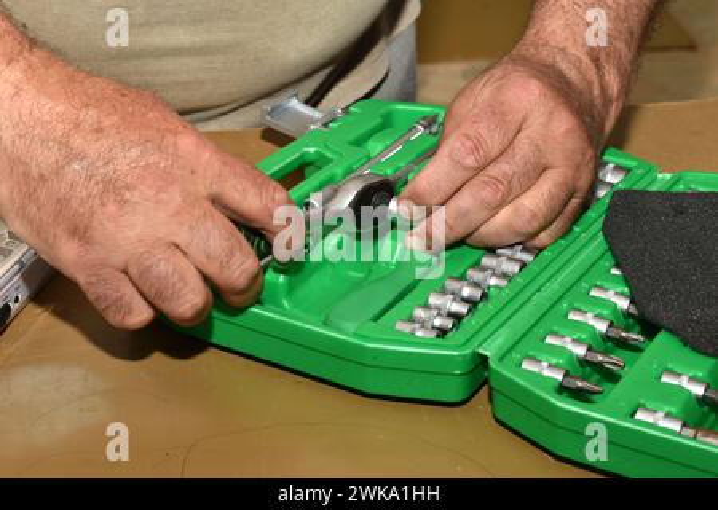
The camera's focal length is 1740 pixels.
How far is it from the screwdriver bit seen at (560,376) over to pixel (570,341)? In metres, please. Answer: approx 0.026 meters
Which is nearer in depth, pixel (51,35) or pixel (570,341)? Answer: Pixel (570,341) is nearer the lens.
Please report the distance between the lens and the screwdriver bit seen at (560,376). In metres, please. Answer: That's 0.761 meters.
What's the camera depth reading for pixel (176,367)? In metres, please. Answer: Roughly 0.829 meters from the viewpoint.
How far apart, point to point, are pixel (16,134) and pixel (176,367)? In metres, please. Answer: roughly 0.133 meters
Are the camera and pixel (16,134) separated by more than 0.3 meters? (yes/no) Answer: Yes.
